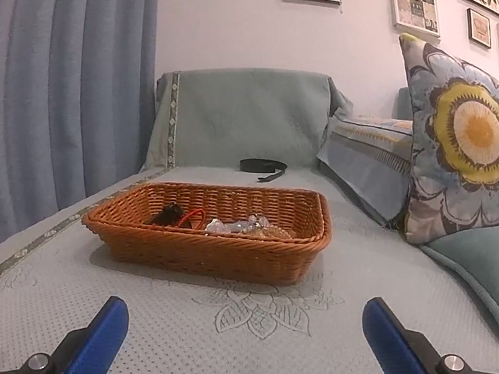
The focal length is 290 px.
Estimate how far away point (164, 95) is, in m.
1.198
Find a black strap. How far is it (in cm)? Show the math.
Position in the image: (252, 165)
Edges: (241, 170), (285, 170)
Apparent size = 285 − 241 = 44 px
True size ≈ 17.1 cm
Distance from the camera = focal length × true size ÷ apparent size = 290 × 17.1 ÷ 44 = 112.7 cm
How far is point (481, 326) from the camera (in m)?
0.237
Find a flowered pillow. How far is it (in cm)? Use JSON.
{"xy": [494, 159], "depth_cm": 33.5}
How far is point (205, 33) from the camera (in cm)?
122.4
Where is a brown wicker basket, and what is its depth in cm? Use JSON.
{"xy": [266, 261], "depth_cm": 28.3}
